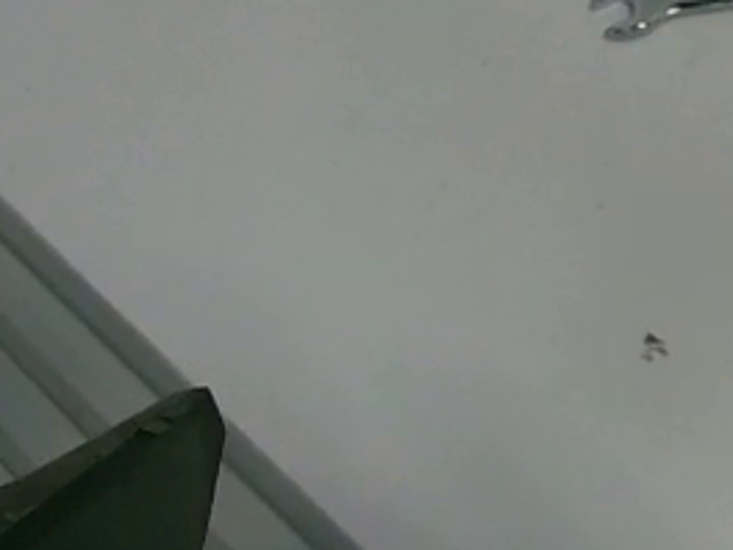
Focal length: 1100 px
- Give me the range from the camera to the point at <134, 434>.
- About 0.132 m.
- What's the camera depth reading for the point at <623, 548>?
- About 0.347 m.
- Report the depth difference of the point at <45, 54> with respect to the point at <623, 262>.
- About 0.110 m.
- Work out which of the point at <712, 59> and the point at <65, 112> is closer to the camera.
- The point at <712, 59>.
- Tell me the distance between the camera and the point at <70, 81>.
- About 0.477 m.
